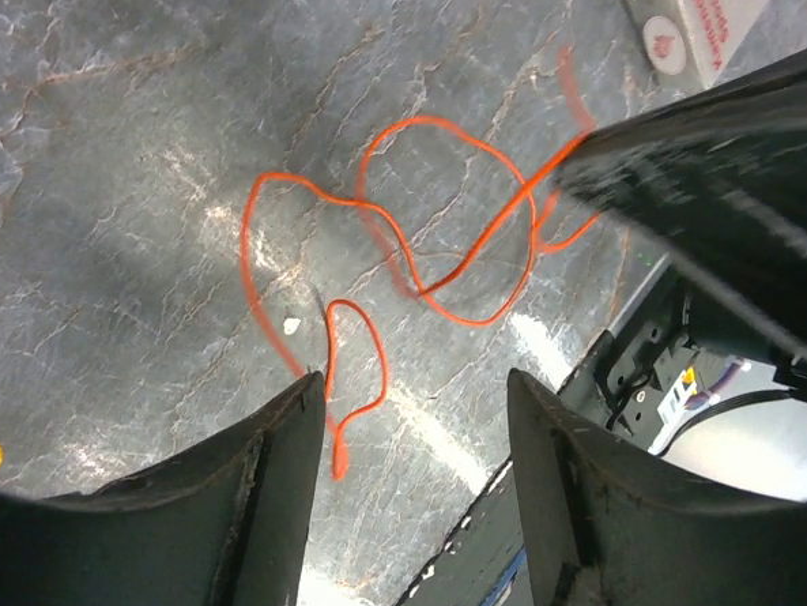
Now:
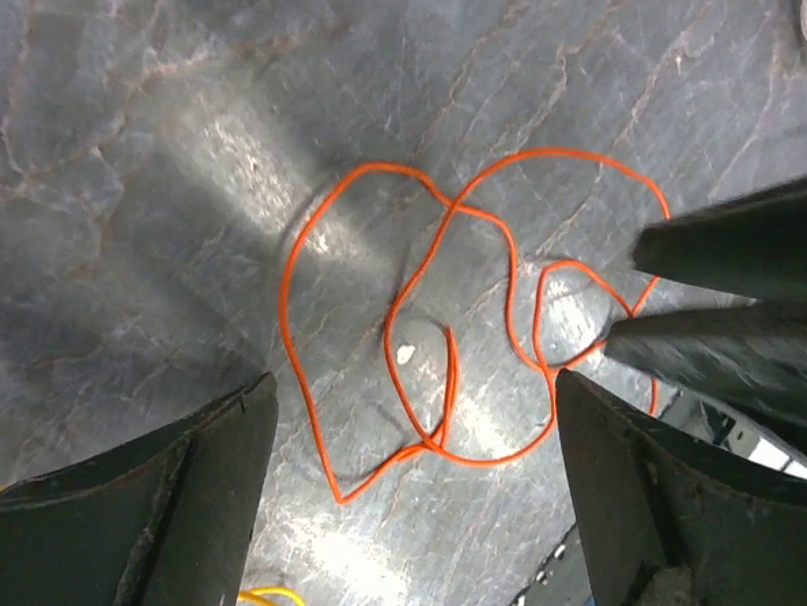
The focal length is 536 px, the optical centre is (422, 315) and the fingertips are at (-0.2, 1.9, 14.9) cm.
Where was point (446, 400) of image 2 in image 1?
[330, 371]
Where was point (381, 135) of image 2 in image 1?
[255, 135]
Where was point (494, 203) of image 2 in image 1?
[366, 196]
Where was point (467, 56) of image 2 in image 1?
[330, 72]
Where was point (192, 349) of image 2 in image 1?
[89, 312]
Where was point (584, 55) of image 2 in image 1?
[441, 72]
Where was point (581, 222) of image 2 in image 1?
[454, 215]
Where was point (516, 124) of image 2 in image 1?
[381, 129]
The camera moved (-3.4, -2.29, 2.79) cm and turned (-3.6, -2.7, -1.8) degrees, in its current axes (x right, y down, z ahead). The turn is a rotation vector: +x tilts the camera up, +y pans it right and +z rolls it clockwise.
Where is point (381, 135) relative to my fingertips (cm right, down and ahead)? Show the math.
Same point in image 1: (255, 135)
Lens distortion: small
Corrected for the turn = (255, 135) rotated by (3.6, 2.7, 1.8) degrees = (285, 94)
Parallax in x = 285 − 381 = -96 px
Pixels from centre = 285 − 422 = -137 px
Depth = (focal length × move right − pixels from centre × move ahead) / parallax = (536 × (-3.4) − (-137) × 2.79) / (-96) = (-1822.4 − (-382.23)) / (-96) = -1440.17 / (-96) = 15.0 cm
Right of the camera = (x − centre x) × depth / focal length = (381 − 422) × 15.0 / 536 = -1.1 cm
Down from the camera = (y − centre y) × depth / focal length = (135 − 315) × 15.0 / 536 = -5.0 cm
Offset = (right, down, depth) − fingertips = (-1.1, -5.0, 15.0) − (-0.2, 1.9, 14.9) = (-0.9, -6.9, 0.1) cm
Would closing now pinch that exact spot? no
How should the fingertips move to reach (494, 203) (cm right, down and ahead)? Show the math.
Same point in image 1: (366, 196)
Lens distortion: small
Corrected for the turn = (366, 196) rotated by (3.6, 2.7, 1.8) degrees = (395, 159)
Parallax in x = 395 − 494 = -99 px
Pixels from centre = 395 − 422 = -27 px
Depth = (focal length × move right − pixels from centre × move ahead) / parallax = (536 × (-3.4) − (-27) × 2.79) / (-99) = (-1822.4 − (-75.33)) / (-99) = -1747.07 / (-99) = 17.6 cm
Right of the camera = (x − centre x) × depth / focal length = (494 − 422) × 17.6 / 536 = 2.4 cm
Down from the camera = (y − centre y) × depth / focal length = (203 − 315) × 17.6 / 536 = -3.7 cm
Offset = (right, down, depth) − fingertips = (2.4, -3.7, 17.6) − (-0.2, 1.9, 14.9) = (2.6, -5.6, 2.7) cm
Would closing now pinch that exact spot? no
